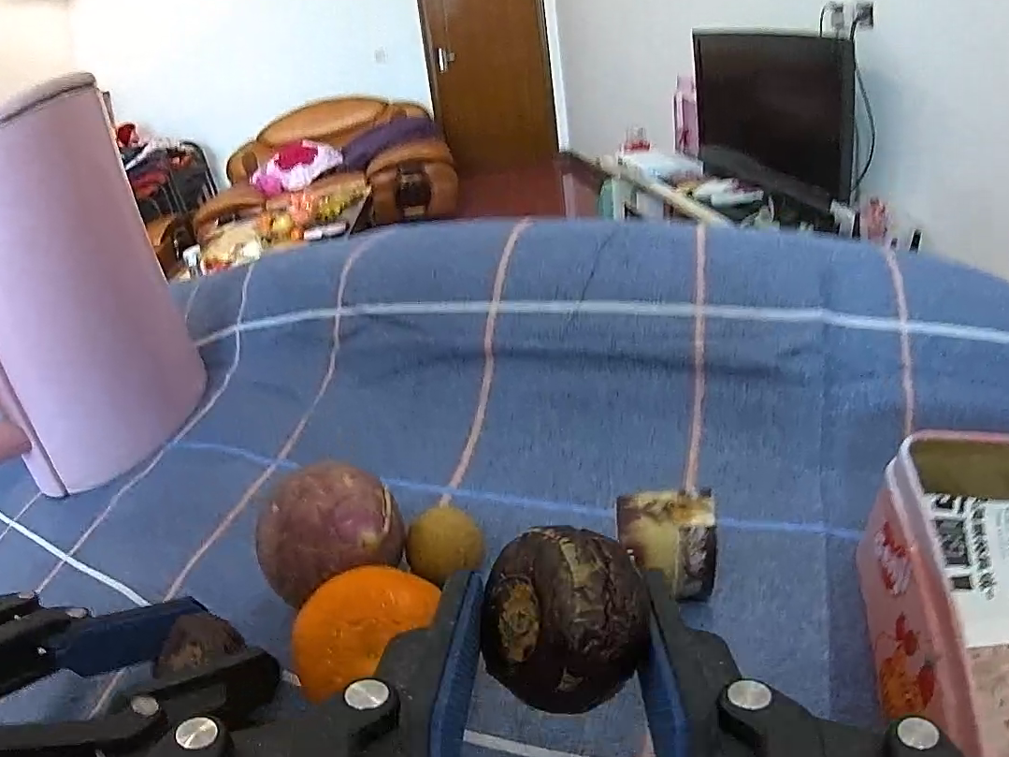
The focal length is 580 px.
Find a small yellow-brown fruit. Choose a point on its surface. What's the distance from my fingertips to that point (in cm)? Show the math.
Where the fingertips would meet: pixel (555, 594), depth ≈ 12.9 cm
Small yellow-brown fruit: pixel (445, 541), depth ≈ 17.5 cm
Ahead = object depth − fingertip depth = 17.5 − 12.9 = 4.6 cm
Right of the fingertips ≈ -3.4 cm
Down from the fingertips ≈ -0.4 cm
Straight-line distance = √(ahead² + right² + down²) = √(4.6² + (-3.4)² + (-0.4)²) = 5.7 cm
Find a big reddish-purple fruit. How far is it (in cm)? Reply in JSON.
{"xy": [328, 545], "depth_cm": 15.4}
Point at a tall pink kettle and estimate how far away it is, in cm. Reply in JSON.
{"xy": [66, 298], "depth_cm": 20.5}
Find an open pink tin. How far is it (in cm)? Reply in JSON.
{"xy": [900, 597], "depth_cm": 13.1}
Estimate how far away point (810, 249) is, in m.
0.226
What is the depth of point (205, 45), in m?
2.756
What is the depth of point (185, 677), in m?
0.117
